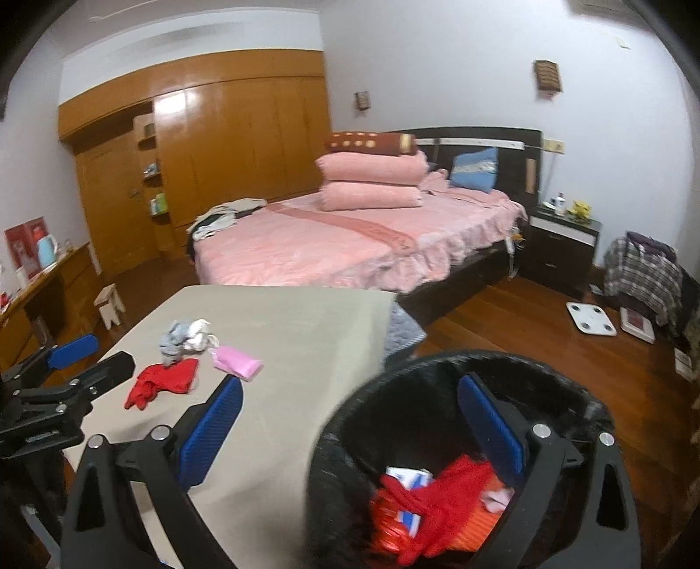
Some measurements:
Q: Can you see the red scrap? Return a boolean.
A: True
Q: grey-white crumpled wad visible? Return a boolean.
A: True
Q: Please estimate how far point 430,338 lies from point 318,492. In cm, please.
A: The distance is about 104.4 centimeters.
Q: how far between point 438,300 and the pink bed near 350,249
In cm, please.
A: Estimated: 51.2 centimeters.
